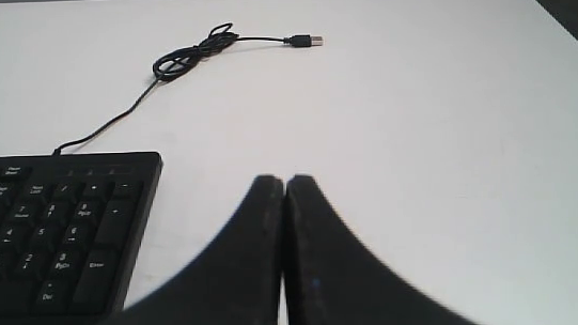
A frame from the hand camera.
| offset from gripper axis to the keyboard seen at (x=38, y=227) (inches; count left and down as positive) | 5, 4 |
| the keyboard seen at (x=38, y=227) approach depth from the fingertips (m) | 0.16 |
